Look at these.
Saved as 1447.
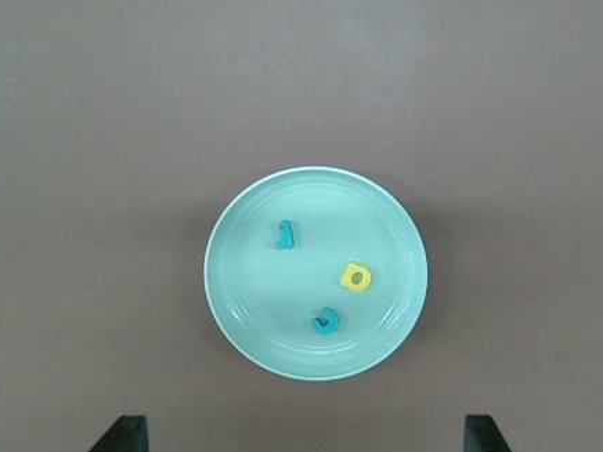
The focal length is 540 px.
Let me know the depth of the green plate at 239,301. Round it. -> Around 0.50 meters.
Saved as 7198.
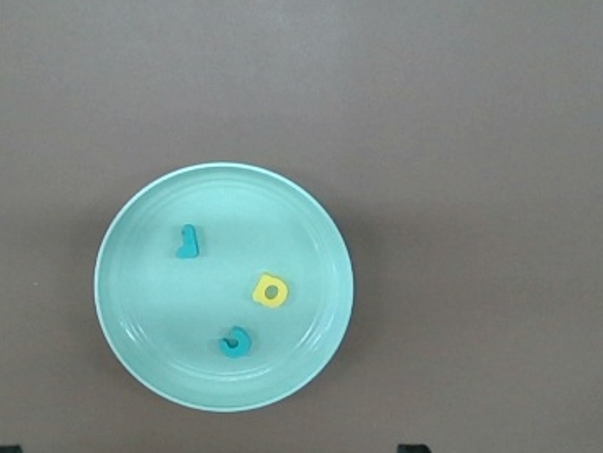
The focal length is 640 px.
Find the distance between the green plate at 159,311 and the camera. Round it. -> The green plate at 159,311 sits about 0.50 meters away.
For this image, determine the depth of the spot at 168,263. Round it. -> That's 0.49 meters.
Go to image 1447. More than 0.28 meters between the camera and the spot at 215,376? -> Yes.
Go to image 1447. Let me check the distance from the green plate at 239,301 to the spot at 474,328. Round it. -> I'd say 0.22 meters.
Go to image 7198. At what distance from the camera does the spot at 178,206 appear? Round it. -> Depth: 0.48 meters.
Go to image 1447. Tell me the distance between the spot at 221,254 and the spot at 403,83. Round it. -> approx 0.22 meters
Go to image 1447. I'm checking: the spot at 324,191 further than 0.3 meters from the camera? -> Yes.
